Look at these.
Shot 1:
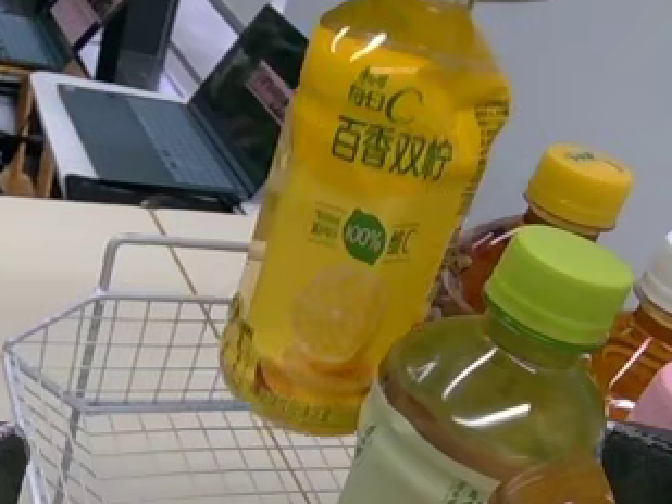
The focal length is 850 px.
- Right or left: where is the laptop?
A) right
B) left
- B
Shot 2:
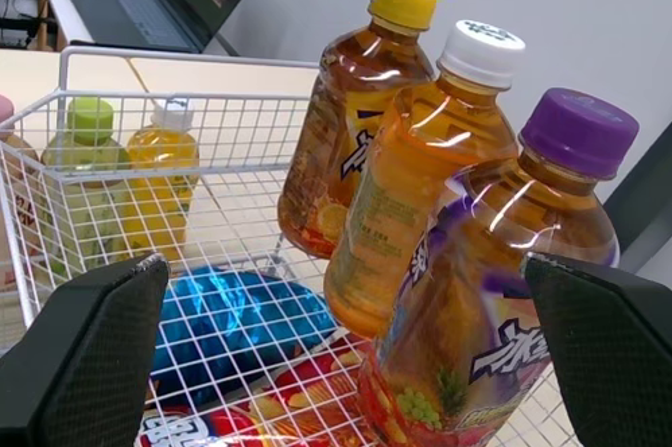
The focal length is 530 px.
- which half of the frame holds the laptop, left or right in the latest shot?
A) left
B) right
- A
